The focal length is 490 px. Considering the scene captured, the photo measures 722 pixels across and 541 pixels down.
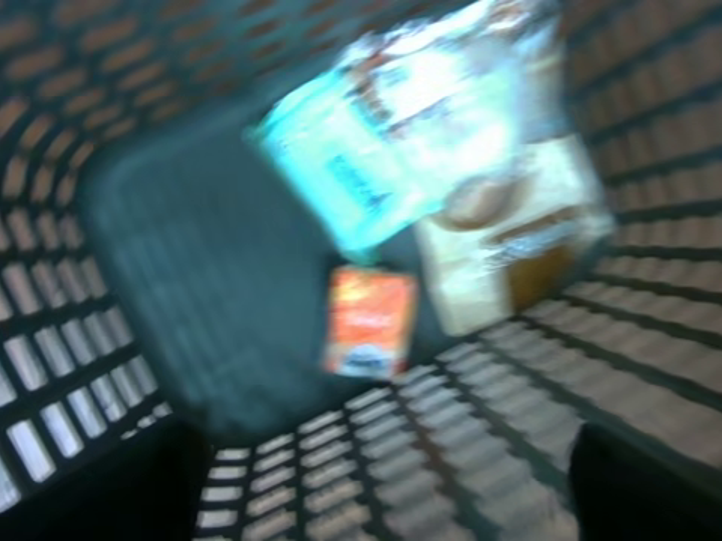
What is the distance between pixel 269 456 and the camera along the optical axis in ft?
1.028

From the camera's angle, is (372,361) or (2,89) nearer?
(2,89)

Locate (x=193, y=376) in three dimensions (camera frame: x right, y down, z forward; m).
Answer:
(-0.119, 0.075, 0.352)

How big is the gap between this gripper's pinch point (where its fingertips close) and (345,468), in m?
0.184

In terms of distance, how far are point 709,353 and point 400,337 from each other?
175 mm

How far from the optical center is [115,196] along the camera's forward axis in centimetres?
34.3

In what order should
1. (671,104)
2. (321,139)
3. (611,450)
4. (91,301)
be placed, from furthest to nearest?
(321,139)
(91,301)
(671,104)
(611,450)

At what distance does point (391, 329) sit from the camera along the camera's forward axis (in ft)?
1.077

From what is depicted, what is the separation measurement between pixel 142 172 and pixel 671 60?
1.106 feet

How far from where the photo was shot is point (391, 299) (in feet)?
1.069

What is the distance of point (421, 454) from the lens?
247 mm

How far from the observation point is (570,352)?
0.923 ft

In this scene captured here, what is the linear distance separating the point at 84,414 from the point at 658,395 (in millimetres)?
280

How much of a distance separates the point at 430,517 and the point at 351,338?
0.479 ft

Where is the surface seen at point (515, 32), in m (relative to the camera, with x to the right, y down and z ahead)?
(0.106, -0.163, 0.328)

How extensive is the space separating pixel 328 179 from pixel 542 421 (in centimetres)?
20.4

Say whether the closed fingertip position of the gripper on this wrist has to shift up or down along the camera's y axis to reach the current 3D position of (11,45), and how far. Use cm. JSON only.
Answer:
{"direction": "up", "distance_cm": 13.1}

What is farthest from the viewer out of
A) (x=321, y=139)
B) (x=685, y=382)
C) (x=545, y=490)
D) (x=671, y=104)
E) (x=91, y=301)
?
(x=321, y=139)

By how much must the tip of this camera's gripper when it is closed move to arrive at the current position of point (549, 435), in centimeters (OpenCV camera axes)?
(8.4, 4.3, 12.7)

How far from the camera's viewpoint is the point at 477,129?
0.331 m

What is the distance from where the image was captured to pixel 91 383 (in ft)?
0.887

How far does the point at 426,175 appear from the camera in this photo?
1.124ft

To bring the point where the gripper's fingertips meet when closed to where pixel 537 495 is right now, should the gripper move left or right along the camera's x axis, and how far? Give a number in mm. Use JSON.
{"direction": "right", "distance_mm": 67}

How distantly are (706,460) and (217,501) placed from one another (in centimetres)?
24.1

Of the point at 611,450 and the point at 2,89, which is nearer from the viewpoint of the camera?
the point at 611,450

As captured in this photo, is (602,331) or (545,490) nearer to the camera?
(545,490)

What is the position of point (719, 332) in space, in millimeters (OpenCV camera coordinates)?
(180, 31, 234)
